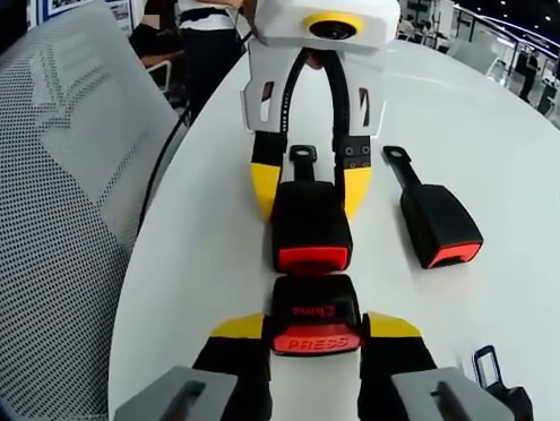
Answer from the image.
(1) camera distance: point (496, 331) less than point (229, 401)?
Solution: No.
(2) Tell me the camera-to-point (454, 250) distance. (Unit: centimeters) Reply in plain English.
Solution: About 13.5 cm.
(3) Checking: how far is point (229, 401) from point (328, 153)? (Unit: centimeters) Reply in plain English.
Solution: It's about 24.5 cm.
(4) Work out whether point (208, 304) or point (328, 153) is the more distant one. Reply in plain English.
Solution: point (328, 153)
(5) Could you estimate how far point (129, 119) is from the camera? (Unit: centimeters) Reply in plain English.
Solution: Estimated at 22.6 cm.
